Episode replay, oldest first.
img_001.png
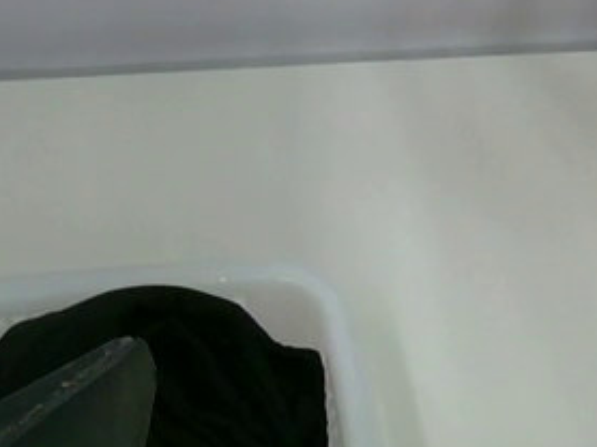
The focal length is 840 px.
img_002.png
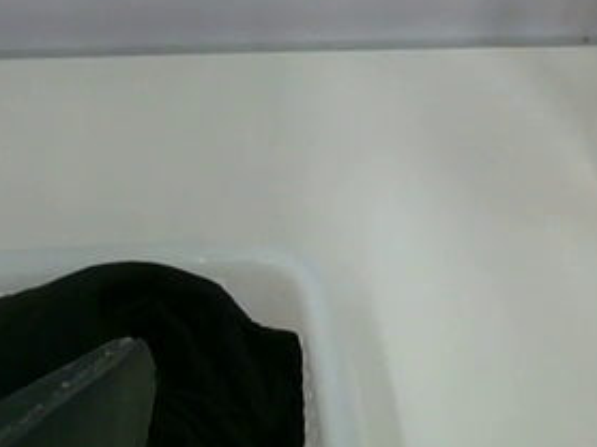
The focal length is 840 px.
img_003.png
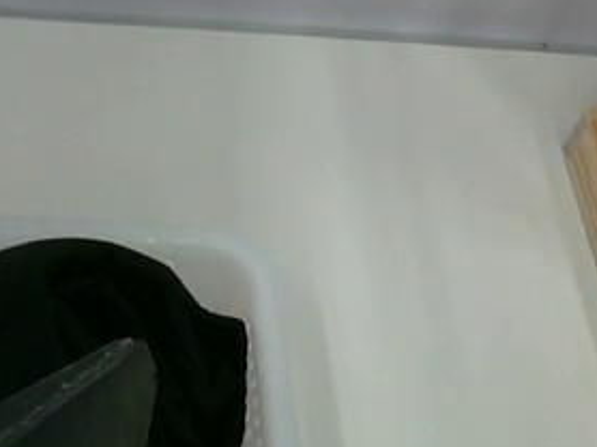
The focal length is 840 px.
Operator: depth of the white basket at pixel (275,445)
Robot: 14.9 inches.
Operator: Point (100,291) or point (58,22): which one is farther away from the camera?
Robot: Point (58,22).
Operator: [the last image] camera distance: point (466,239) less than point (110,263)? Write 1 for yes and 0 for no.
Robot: 0
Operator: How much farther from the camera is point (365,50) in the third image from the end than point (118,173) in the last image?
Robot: 5.4 inches.
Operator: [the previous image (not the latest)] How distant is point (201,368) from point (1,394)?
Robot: 3.2 inches.
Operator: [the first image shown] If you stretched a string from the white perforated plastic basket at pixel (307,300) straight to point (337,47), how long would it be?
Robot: 13.8 inches.
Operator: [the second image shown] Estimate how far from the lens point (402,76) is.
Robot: 27.7 inches.
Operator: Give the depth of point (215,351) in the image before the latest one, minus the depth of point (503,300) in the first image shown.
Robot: -6.9 inches.
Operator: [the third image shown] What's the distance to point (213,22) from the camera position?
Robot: 28.7 inches.
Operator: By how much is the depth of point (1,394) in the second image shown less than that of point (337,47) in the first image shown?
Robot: 15.0 inches.
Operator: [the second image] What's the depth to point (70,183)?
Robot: 24.4 inches.
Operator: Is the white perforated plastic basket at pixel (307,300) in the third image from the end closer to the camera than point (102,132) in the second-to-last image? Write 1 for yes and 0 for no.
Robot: 1
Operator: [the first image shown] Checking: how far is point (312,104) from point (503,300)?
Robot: 9.2 inches.
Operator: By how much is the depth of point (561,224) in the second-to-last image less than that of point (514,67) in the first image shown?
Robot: 4.3 inches.
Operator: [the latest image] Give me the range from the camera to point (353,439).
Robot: 19.6 inches.
